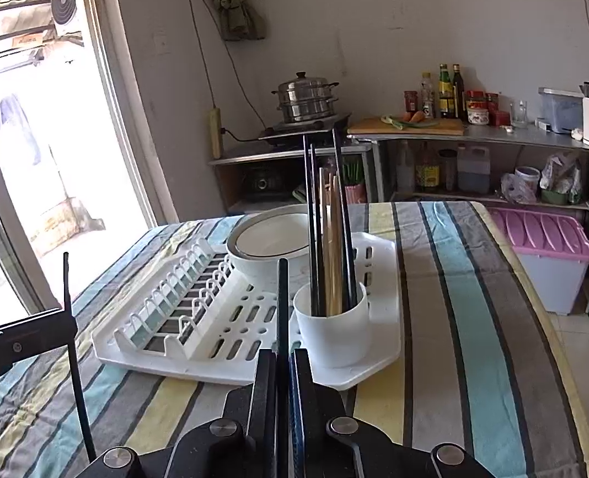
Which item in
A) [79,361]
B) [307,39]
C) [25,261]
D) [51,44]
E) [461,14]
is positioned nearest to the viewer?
[79,361]

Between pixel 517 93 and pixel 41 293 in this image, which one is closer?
pixel 41 293

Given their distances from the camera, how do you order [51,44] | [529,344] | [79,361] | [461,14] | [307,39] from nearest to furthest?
[529,344]
[79,361]
[461,14]
[307,39]
[51,44]

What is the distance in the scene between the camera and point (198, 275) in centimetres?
51.5

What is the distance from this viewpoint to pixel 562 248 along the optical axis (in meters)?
1.008

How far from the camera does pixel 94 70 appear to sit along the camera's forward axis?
110.4cm

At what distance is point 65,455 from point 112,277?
40.5cm

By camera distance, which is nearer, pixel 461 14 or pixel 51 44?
pixel 461 14

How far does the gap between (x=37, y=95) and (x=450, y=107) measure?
3064mm

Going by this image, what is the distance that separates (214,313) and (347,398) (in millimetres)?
205

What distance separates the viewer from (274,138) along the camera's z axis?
1.377m

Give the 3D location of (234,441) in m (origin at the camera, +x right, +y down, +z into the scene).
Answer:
(-0.014, 0.046, 0.067)

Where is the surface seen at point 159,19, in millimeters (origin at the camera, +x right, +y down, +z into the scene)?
(-550, -953, 1138)

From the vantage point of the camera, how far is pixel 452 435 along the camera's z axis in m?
0.217

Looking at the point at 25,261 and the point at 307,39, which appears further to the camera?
the point at 307,39

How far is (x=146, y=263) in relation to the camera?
2.019ft

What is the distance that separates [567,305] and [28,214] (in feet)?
13.285

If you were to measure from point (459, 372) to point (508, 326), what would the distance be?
90 mm

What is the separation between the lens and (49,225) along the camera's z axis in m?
3.081

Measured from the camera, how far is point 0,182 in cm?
75.5

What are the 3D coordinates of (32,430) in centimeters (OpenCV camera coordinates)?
(-31.1, 21.8, 26.4)

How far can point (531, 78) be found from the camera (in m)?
1.135

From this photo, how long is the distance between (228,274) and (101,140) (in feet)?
3.963
